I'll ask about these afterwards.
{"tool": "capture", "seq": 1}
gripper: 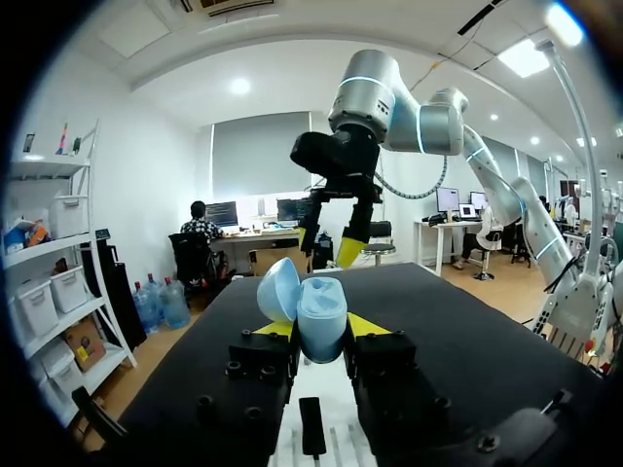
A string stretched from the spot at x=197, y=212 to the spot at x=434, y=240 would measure 316 centimeters.
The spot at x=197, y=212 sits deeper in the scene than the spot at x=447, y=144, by 170 centimeters.
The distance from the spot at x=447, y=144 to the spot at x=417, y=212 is 279 centimeters.
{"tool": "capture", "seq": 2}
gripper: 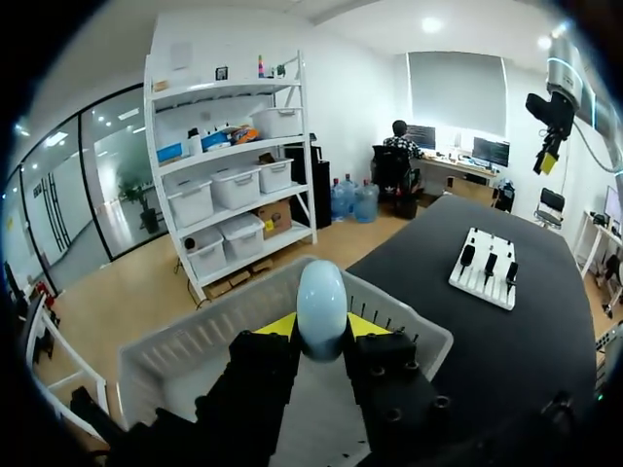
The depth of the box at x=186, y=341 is 21 centimeters.
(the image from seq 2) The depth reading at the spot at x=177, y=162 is 94 centimeters.
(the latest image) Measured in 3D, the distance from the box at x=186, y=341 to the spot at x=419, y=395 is 29 centimeters.
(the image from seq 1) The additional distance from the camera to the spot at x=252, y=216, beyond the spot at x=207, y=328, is 244 centimeters.
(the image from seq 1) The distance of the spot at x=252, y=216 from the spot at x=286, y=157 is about 97 centimeters.
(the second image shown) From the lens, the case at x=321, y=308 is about 9 centimeters away.
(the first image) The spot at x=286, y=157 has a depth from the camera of 275 centimeters.
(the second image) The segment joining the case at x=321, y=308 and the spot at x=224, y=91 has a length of 166 centimeters.
